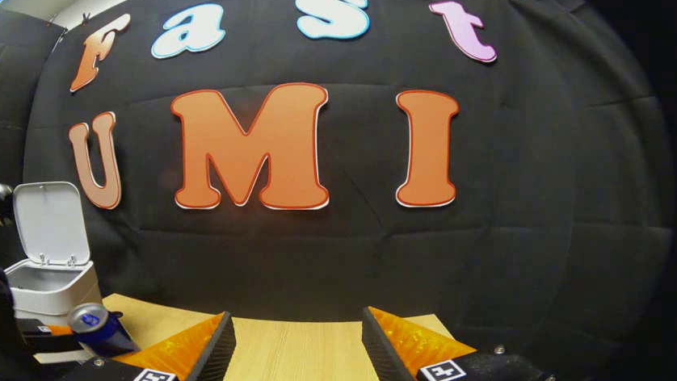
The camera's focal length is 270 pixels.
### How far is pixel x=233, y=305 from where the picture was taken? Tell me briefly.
The camera is separated from pixel x=233, y=305 by 23.6 in.

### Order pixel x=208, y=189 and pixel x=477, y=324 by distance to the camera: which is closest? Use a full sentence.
When pixel x=208, y=189 and pixel x=477, y=324 are compared by distance to the camera, the closer is pixel x=208, y=189.

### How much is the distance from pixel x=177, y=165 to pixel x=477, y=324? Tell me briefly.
From pixel x=177, y=165 to pixel x=477, y=324 it is 41.7 in.

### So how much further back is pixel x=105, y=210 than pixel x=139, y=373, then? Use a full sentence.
Along the optical axis, pixel x=105, y=210 is offset behind pixel x=139, y=373 by 18.5 in.

